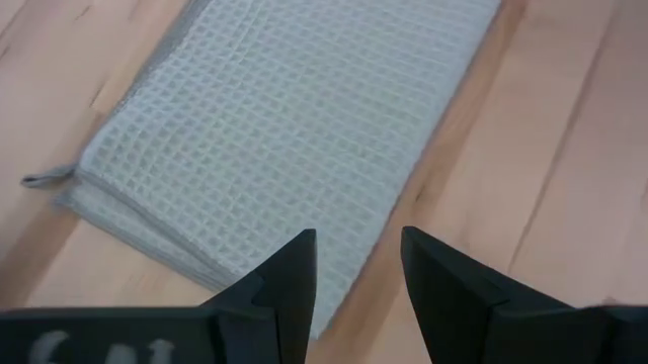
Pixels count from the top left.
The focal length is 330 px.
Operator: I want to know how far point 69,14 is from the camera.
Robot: 21.9 centimetres
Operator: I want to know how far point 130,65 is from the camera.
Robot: 20.5 centimetres
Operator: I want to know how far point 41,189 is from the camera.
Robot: 19.1 centimetres
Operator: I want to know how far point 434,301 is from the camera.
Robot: 8.0 centimetres
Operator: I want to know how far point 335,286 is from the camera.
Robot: 16.3 centimetres
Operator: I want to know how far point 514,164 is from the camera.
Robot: 17.0 centimetres
